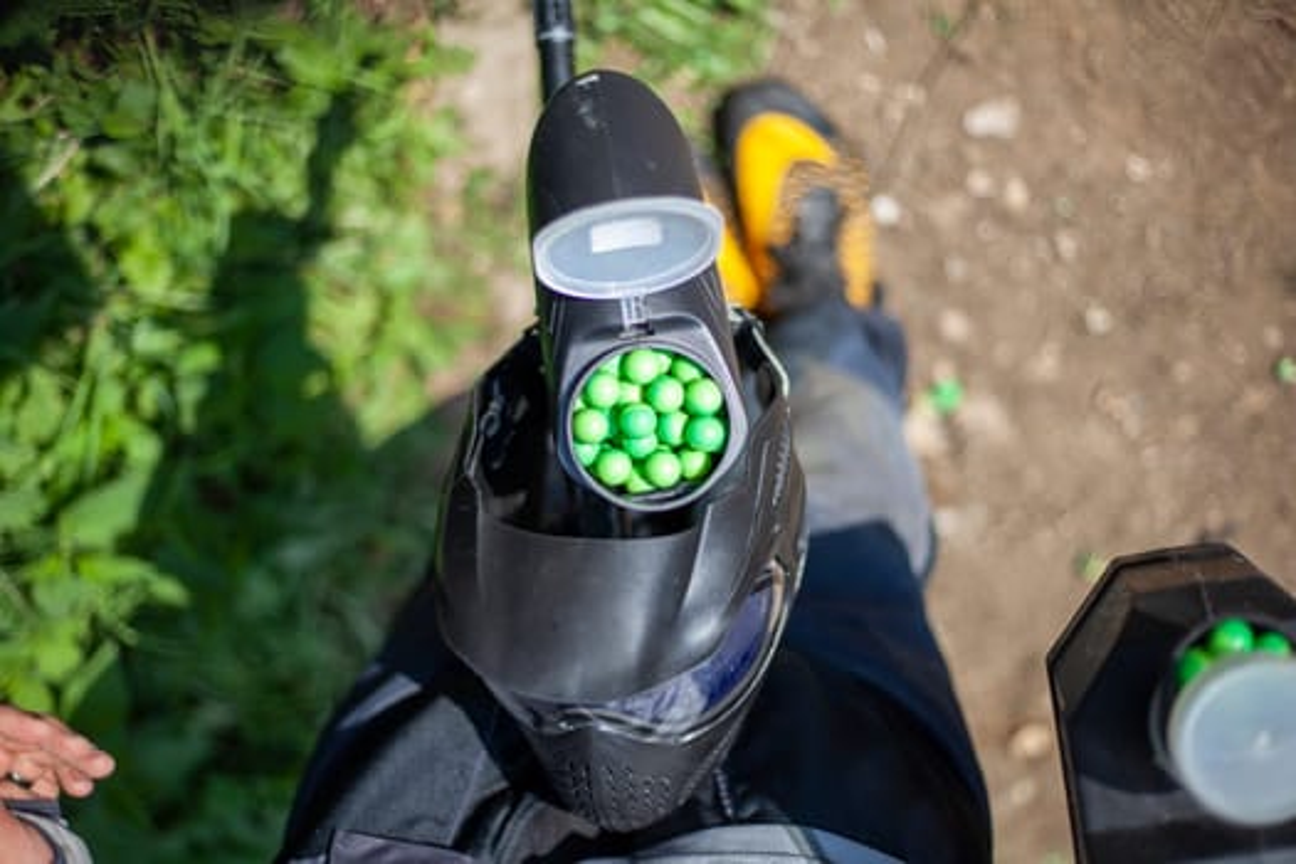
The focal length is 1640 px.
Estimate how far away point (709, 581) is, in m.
0.74
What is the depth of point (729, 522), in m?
0.75
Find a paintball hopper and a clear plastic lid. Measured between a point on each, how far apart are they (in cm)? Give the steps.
Paintball hopper: at (633, 299), depth ~ 77.7 cm
Clear plastic lid: at (628, 248), depth ~ 76.4 cm
Difference in the image plane ~ 2.3 cm
Depth difference = 77.7 - 76.4 = 1.3 cm
Distance = sqrt(difference in the image plane**2 + depth difference**2) = sqrt(2.3**2 + 1.3**2) = 2.6 cm
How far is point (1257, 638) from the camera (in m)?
0.63
